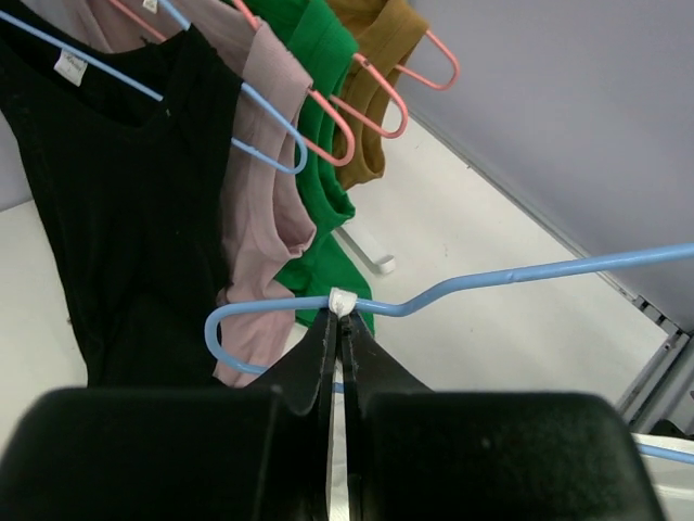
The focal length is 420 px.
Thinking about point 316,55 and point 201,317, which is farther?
point 201,317

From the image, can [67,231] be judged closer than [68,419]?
No

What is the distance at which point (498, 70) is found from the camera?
698 millimetres

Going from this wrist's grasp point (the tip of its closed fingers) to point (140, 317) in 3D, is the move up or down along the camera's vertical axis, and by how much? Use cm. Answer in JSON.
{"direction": "down", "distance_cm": 3.8}

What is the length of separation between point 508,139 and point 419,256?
303mm

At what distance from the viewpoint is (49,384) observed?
456 millimetres

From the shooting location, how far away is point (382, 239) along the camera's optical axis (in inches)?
24.81

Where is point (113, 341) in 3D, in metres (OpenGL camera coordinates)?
(-0.250, -0.082, -0.446)

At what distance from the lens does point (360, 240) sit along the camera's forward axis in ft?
1.976

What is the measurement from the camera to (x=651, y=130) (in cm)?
57.3

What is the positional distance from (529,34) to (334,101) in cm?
47.5

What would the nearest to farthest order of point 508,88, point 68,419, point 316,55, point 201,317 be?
point 68,419 → point 316,55 → point 201,317 → point 508,88

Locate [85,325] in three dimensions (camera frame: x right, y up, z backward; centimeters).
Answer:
(-27.9, -6.4, -44.3)

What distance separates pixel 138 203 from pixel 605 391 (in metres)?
0.594

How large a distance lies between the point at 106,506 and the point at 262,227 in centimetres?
35.4

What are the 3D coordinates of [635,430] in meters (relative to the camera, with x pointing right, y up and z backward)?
(0.022, -0.013, -0.033)

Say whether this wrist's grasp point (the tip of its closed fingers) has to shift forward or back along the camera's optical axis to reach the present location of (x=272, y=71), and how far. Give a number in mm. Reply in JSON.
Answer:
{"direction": "forward", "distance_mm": 106}

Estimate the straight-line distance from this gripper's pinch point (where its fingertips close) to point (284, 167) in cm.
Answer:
17.2

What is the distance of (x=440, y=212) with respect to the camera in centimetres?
67.9

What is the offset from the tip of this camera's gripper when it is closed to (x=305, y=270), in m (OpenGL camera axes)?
(-0.052, 0.011, -0.379)

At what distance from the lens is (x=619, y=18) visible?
0.540 metres

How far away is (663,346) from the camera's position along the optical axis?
608 mm

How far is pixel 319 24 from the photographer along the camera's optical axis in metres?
0.281

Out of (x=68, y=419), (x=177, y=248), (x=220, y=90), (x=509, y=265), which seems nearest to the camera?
(x=68, y=419)

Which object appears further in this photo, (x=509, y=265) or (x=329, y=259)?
(x=509, y=265)

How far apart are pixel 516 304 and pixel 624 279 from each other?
22.6 centimetres

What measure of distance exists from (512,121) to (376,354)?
0.733 metres
